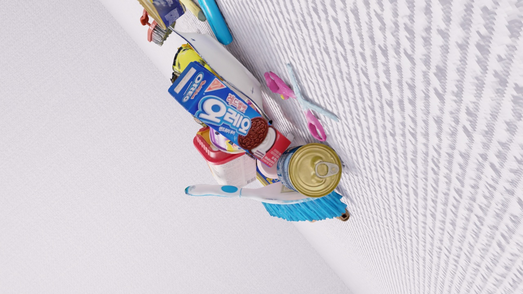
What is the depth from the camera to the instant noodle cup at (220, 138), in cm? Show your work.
Edges: (240, 91), (226, 152)
Physical size parallel to the image plane ≈ 11.4 cm
Size in pixels = √((240 − 226)² + (152 − 91)²) = 63 px
Focal length ≈ 370 px
Distance = focal length × physical size ÷ size in pixels = 370 × 11.4 ÷ 63 = 67.0 cm
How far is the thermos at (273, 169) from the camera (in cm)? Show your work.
Edges: (289, 133), (271, 178)
Physical size parallel to the image plane ≈ 9.4 cm
Size in pixels = √((289 − 271)² + (178 − 133)²) = 48 px
Distance = focal length × physical size ÷ size in pixels = 370 × 9.4 ÷ 48 = 72.5 cm
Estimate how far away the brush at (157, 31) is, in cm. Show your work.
Edges: (139, 18), (166, 39)
Physical size parallel to the image plane ≈ 7.4 cm
Size in pixels = √((166 − 139)² + (39 − 18)²) = 34 px
Distance = focal length × physical size ÷ size in pixels = 370 × 7.4 ÷ 34 = 80.5 cm
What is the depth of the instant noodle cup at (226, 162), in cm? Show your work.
Edges: (193, 138), (254, 180)
Physical size parallel to the image plane ≈ 15.4 cm
Size in pixels = √((254 − 193)² + (180 − 138)²) = 74 px
Distance = focal length × physical size ÷ size in pixels = 370 × 15.4 ÷ 74 = 77.0 cm
